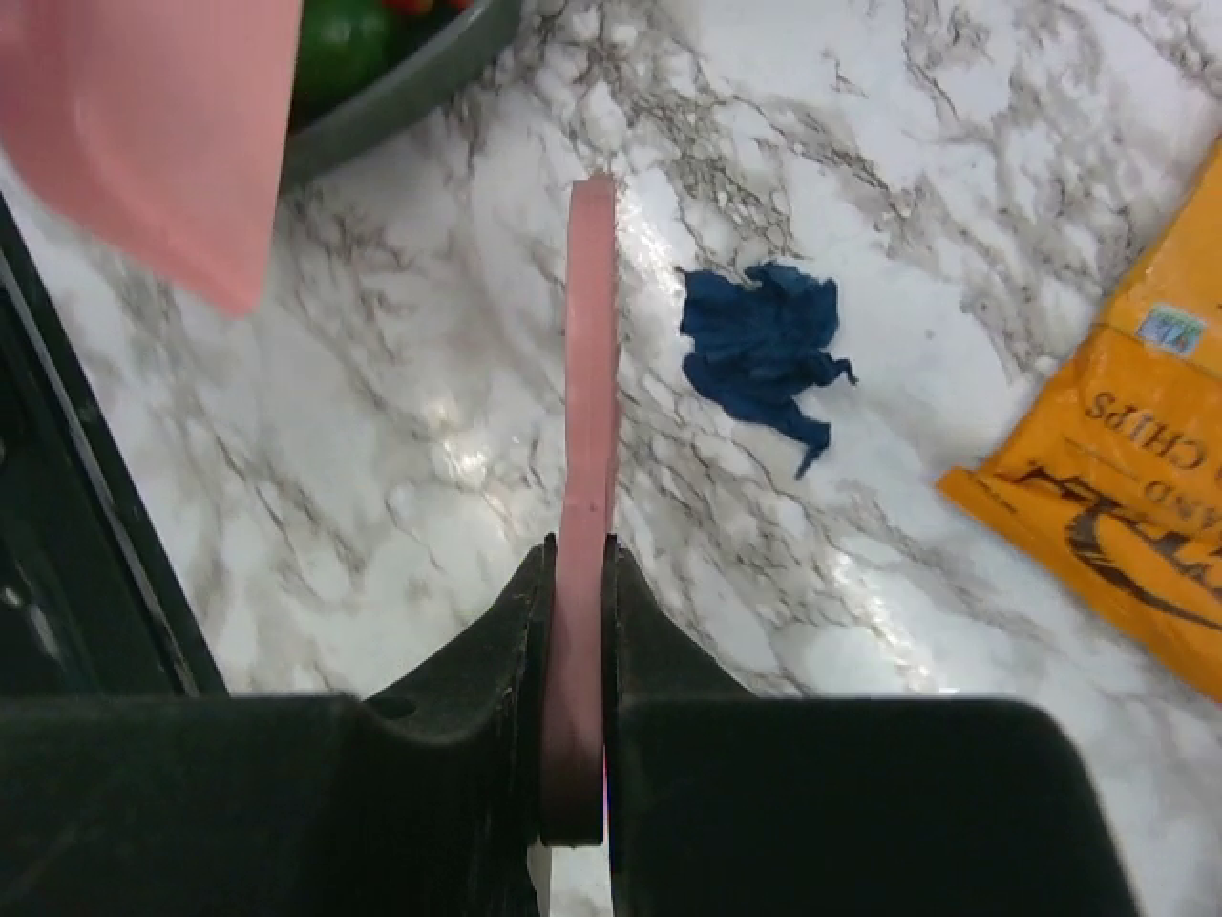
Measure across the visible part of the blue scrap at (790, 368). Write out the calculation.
True size ≈ 8.1 cm
Opposite edges: (689, 380), (848, 362)
Apparent size = sqrt((848 - 689)^2 + (380 - 362)^2) = 160 px
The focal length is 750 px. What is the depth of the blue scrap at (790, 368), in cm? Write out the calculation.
Distance from the camera = focal length * true size / apparent size = 750 * 8.1 / 160 = 38.0 cm
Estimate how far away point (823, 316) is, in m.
0.38
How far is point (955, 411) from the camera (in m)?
0.38
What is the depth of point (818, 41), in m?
0.40
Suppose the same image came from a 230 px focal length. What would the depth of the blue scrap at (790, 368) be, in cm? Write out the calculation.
Distance from the camera = focal length * true size / apparent size = 230 * 8.1 / 160 = 11.6 cm
